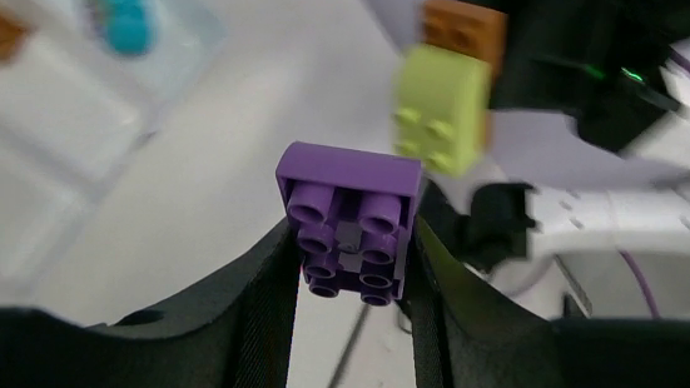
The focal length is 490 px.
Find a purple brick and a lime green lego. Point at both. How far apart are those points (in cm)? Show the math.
Purple brick: at (316, 175), depth ≈ 11.1 cm
Lime green lego: at (441, 88), depth ≈ 18.4 cm
Gap across the image ≈ 5.0 cm
Depth gap = 18.4 - 11.1 = 7.3 cm
Straight-line distance = √(gap across the image² + depth gap²) = √(5.0² + 7.3²) = 8.8 cm
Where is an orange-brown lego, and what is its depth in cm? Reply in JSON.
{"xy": [460, 26], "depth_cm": 17.9}
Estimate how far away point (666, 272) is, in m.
0.940
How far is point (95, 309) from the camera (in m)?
0.314
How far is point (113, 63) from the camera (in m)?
0.341
